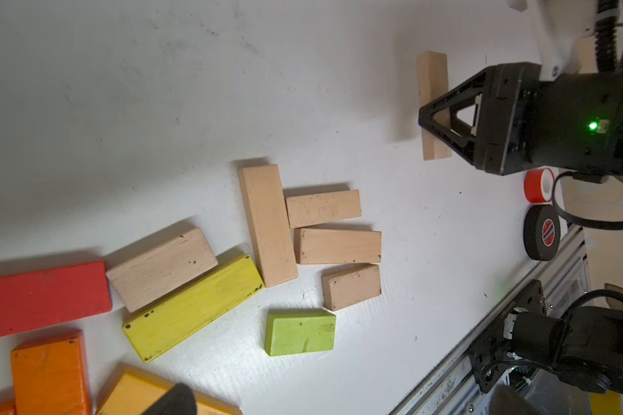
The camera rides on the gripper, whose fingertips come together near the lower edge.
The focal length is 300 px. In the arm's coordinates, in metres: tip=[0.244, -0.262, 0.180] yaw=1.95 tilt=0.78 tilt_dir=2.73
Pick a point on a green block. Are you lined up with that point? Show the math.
Green block: pixel (301, 331)
Where the gripper would land if lowered vertically: (226, 314)
Error right in the picture ≈ 0.061 m
Error up in the picture ≈ -0.021 m
Picture right, in the arm's axes = (cos(yaw), sin(yaw)) = (cos(1.95), sin(1.95)) = (-0.370, 0.929)
Picture up, in the arm's axes = (-sin(yaw), cos(yaw)) = (-0.929, -0.370)
Move = error right × picture right + error up × picture up = 0.061 × (-0.370, 0.929) + (-0.021) × (-0.929, -0.370) = (-0.003, 0.064) m
New position = tip + move = (0.244, -0.262) + (-0.003, 0.064) = (0.241, -0.198) m
Length of the move = √((-0.003)² + 0.064²) = 0.064 m
Lined up (within 0.02 m)? 0.064 ≥ 0.02, so no
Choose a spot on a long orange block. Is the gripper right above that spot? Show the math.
Long orange block: pixel (49, 365)
Where the gripper would land if lowered vertically: (226, 314)
Error right in the picture ≈ -0.094 m
Error up in the picture ≈ -0.015 m
Picture right, in the arm's axes = (cos(yaw), sin(yaw)) = (cos(1.95), sin(1.95)) = (-0.370, 0.929)
Picture up, in the arm's axes = (-sin(yaw), cos(yaw)) = (-0.929, -0.370)
Move = error right × picture right + error up × picture up = -0.094 × (-0.370, 0.929) + (-0.015) × (-0.929, -0.370) = (0.049, -0.082) m
New position = tip + move = (0.244, -0.262) + (0.049, -0.082) = (0.293, -0.344) m
Length of the move = √(0.049² + (-0.082)²) = 0.096 m
Lined up (within 0.02 m)? 0.096 ≥ 0.02, so no
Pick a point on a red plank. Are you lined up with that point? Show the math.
Red plank: pixel (13, 304)
Where the gripper would land if lowered vertically: (226, 314)
Error right in the picture ≈ -0.109 m
Error up in the picture ≈ 0.018 m
Picture right, in the arm's axes = (cos(yaw), sin(yaw)) = (cos(1.95), sin(1.95)) = (-0.370, 0.929)
Picture up, in the arm's axes = (-sin(yaw), cos(yaw)) = (-0.929, -0.370)
Move = error right × picture right + error up × picture up = -0.109 × (-0.370, 0.929) + 0.018 × (-0.929, -0.370) = (0.024, -0.108) m
New position = tip + move = (0.244, -0.262) + (0.024, -0.108) = (0.268, -0.370) m
Length of the move = √(0.024² + (-0.108)²) = 0.111 m
Lined up (within 0.02 m)? 0.111 ≥ 0.02, so no
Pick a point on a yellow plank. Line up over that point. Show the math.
Yellow plank: pixel (197, 304)
Where the gripper would land if lowered vertically: (226, 314)
Error right in the picture ≈ -0.019 m
Error up in the picture ≈ 0.009 m
Picture right, in the arm's axes = (cos(yaw), sin(yaw)) = (cos(1.95), sin(1.95)) = (-0.370, 0.929)
Picture up, in the arm's axes = (-sin(yaw), cos(yaw)) = (-0.929, -0.370)
Move = error right × picture right + error up × picture up = -0.019 × (-0.370, 0.929) + 0.009 × (-0.929, -0.370) = (-0.001, -0.021) m
New position = tip + move = (0.244, -0.262) + (-0.001, -0.021) = (0.243, -0.283) m
Length of the move = √((-0.001)² + (-0.021)²) = 0.021 m
Lined up already (within 0.02 m)? 0.021 ≥ 0.02, so no
